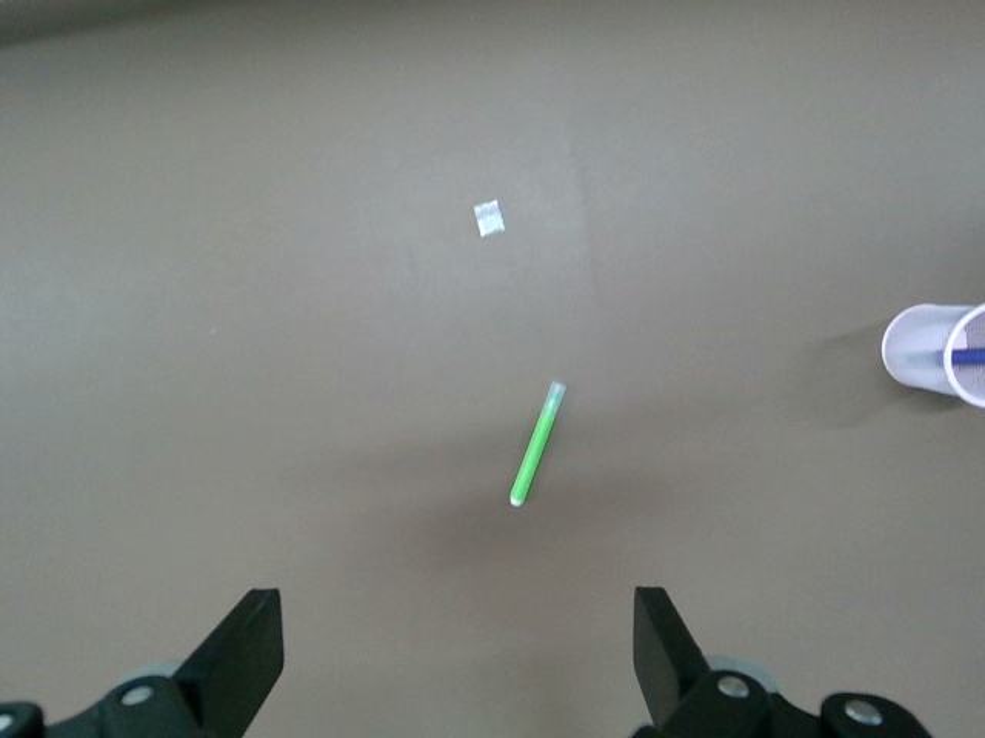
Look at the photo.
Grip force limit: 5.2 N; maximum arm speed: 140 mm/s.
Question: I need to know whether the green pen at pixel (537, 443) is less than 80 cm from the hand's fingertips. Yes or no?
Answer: yes

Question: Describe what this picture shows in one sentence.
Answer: A robot gripper's black fingers point toward a plain greyish-brown surface where a green pen-like stick lies near a small pale square, with a white holder at the right edge.

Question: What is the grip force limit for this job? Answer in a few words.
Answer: 5.2 N

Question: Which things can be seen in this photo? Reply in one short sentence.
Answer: A green pen, a small shiny square, a white cup with a blue item inside, and two black gripper fingers are in view.

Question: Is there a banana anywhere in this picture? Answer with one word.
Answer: No

